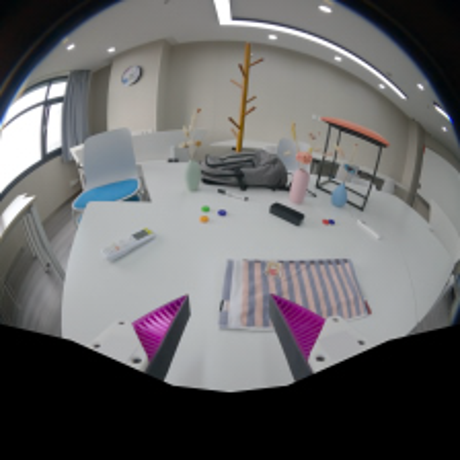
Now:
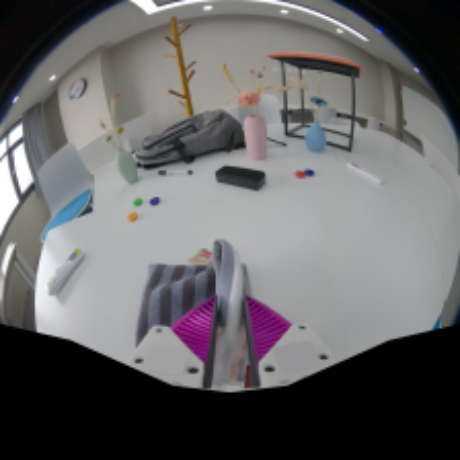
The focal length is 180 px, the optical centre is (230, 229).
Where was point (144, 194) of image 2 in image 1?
[209, 204]
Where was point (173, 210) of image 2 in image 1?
[239, 224]
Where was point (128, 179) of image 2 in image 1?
[190, 186]
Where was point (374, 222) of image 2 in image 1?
[369, 262]
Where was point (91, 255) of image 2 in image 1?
[162, 238]
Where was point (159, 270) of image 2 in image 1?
[245, 258]
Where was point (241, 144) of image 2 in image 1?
[283, 187]
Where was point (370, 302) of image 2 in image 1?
[361, 302]
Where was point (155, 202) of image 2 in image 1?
[222, 213]
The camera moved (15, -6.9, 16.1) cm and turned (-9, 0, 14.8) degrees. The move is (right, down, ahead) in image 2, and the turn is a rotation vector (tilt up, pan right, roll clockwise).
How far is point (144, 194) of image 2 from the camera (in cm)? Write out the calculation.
Match in image 1: (209, 204)
Lens distortion: too large to triangulate
Depth ≈ 51.2 cm
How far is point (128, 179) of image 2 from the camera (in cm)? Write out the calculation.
Match in image 1: (190, 186)
Lens distortion: too large to triangulate
Depth ≈ 57.5 cm
